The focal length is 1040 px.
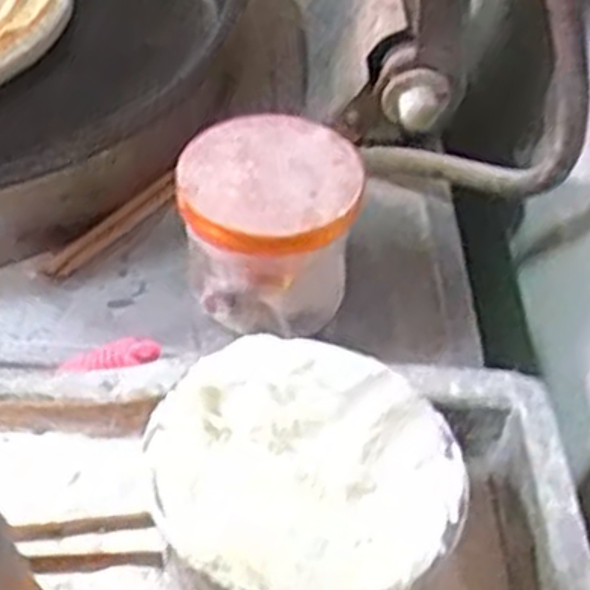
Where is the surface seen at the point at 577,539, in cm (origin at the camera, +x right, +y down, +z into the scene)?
(12.2, 10.7, 46.7)

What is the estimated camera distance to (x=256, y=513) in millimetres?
447

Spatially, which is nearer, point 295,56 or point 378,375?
point 378,375

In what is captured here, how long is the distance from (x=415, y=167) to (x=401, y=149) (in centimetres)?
1.6

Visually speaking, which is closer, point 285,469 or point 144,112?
point 285,469

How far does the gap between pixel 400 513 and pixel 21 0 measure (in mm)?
481

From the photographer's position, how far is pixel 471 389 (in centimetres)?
51.4

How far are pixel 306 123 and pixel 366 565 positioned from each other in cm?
24.3

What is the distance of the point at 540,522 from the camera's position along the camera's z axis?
1.559 ft

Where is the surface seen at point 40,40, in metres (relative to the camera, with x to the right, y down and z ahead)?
(-0.174, -0.174, 0.698)

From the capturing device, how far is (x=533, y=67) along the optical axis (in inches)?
33.77

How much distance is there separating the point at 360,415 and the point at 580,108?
7.38 inches

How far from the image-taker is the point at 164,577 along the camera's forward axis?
0.470 meters

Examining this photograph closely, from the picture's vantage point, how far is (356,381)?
462 mm

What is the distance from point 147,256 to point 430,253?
0.173 meters

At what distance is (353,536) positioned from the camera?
1.443 feet

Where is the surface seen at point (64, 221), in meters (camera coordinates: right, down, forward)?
(-0.141, -0.045, 0.627)

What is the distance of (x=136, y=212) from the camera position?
0.633 meters

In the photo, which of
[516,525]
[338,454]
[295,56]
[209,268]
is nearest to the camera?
[338,454]

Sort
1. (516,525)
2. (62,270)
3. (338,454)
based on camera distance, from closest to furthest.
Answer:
(338,454) < (516,525) < (62,270)

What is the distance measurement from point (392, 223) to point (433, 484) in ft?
0.877

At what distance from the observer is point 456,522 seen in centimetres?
42.7

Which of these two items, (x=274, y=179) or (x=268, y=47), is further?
(x=268, y=47)
